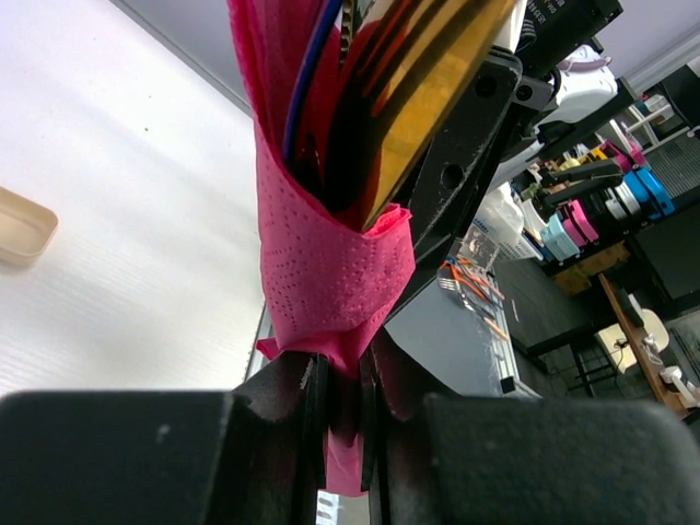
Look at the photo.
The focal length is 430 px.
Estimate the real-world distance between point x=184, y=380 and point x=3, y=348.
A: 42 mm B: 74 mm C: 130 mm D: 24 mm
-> C: 130 mm
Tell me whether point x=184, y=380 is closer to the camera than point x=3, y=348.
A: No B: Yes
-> A: No
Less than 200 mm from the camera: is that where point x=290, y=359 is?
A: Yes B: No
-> A: Yes
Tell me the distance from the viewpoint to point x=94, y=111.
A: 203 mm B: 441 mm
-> B: 441 mm
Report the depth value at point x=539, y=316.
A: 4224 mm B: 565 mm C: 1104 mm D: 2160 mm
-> A: 4224 mm
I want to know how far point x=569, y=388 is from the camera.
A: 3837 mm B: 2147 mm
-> A: 3837 mm
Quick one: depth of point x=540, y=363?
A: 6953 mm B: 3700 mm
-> B: 3700 mm
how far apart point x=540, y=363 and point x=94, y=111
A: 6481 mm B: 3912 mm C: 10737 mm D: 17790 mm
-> B: 3912 mm
